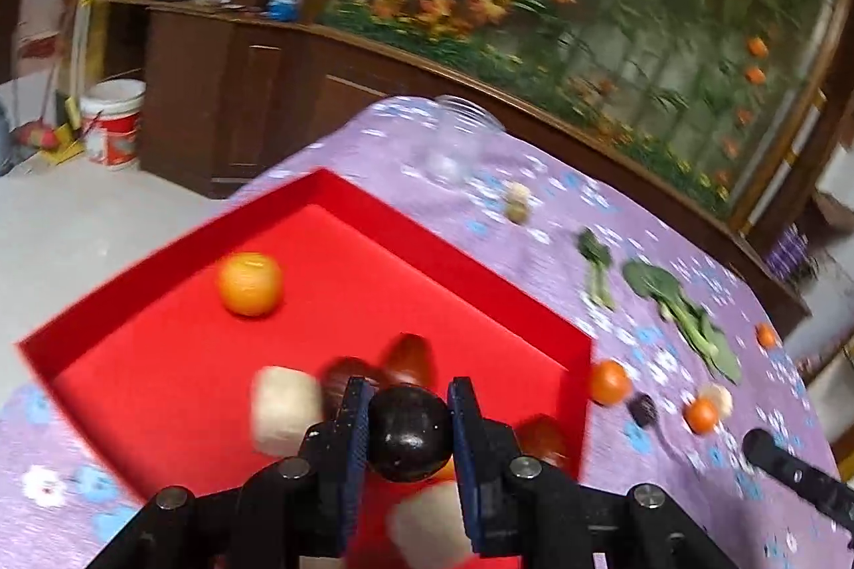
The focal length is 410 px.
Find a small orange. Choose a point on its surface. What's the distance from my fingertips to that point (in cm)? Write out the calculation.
Where the fingertips would meet: at (409, 388), depth ≈ 13.1 cm
Small orange: at (250, 279), depth ≈ 19.2 cm
Ahead = object depth - fingertip depth = 19.2 - 13.1 = 6.1 cm
Right of the fingertips ≈ -7.9 cm
Down from the fingertips ≈ -3.6 cm
Distance = √(ahead² + right² + down²) = √(6.1² + (-7.9)² + (-3.6)²) = 10.6 cm
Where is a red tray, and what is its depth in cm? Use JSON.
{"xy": [151, 369], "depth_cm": 15.9}
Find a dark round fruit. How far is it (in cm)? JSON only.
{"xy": [409, 444], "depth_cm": 10.2}
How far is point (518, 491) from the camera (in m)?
0.071
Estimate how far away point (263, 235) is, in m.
0.255
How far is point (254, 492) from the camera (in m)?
0.066
